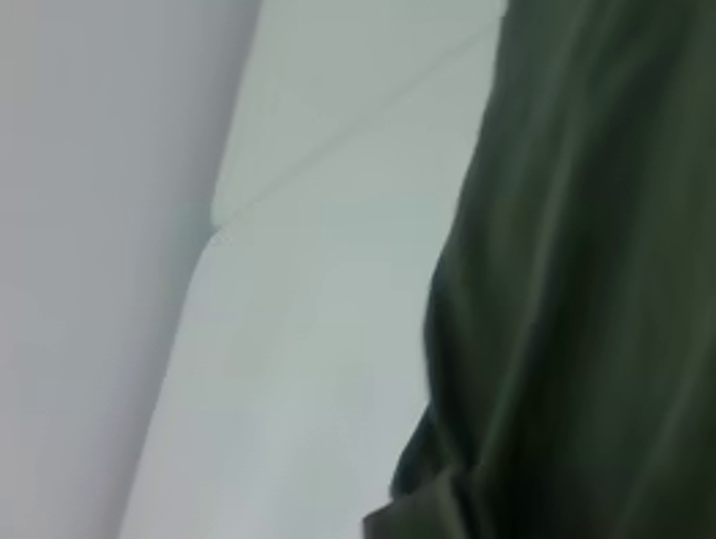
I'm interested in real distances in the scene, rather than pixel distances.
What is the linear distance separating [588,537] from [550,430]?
5.2 centimetres

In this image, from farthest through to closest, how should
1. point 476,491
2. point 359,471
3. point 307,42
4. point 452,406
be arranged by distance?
point 307,42 → point 359,471 → point 452,406 → point 476,491

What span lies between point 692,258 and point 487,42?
23.2 centimetres

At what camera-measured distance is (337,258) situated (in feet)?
2.463

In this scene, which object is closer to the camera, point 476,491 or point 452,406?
point 476,491

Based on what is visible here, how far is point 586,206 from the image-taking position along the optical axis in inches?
20.01

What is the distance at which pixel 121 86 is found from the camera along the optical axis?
3.421ft

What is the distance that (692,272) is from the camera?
0.453 metres

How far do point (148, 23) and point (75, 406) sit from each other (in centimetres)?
24.4

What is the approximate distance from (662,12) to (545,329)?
0.106 m

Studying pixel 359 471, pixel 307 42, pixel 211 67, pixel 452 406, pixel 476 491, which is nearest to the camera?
pixel 476 491

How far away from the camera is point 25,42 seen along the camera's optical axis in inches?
40.38

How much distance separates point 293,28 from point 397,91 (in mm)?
216

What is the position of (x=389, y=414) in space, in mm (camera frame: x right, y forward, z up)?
(12, 637, -55)

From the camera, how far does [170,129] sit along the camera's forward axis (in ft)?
3.440

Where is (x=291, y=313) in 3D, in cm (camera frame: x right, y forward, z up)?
(-3.1, 78.9, -2.0)

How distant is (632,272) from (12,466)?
1.868ft

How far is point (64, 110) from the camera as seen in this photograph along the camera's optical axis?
102.6cm

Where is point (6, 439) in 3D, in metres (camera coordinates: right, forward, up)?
(-0.196, 0.975, -0.095)

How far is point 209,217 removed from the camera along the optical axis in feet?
3.250

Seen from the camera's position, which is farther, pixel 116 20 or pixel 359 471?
pixel 116 20

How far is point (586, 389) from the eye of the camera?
0.487 meters

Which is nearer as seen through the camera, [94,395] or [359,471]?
[359,471]
